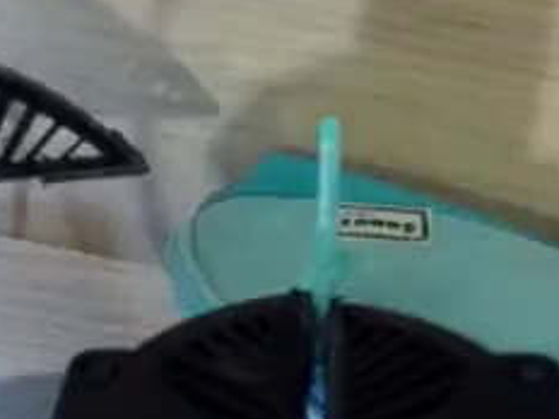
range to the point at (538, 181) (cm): 29.1
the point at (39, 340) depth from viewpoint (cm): 32.1
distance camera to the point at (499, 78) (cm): 28.5
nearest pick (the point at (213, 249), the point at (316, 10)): point at (213, 249)
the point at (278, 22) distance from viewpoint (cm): 28.9
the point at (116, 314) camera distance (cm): 31.6
